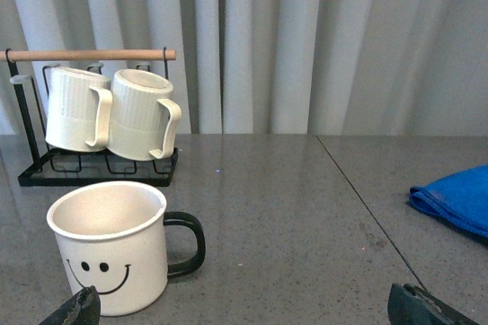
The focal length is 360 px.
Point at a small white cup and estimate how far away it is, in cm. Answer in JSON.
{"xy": [81, 97], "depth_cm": 45.2}
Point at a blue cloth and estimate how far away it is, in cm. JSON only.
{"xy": [458, 197], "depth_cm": 42.5}
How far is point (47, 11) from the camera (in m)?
0.636
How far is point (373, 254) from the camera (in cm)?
37.6
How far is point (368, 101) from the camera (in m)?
0.721
